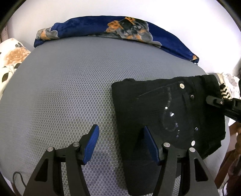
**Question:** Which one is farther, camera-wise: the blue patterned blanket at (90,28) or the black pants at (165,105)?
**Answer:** The blue patterned blanket sits farther back.

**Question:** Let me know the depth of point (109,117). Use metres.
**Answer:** Roughly 0.169 metres.

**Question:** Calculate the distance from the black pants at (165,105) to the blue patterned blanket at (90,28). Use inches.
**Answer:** Estimated: 16.7 inches.

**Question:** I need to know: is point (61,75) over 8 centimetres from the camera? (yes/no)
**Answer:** Yes

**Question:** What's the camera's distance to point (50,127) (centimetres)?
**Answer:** 12.9 centimetres, roughly.

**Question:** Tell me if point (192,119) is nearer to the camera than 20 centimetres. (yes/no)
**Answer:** Yes

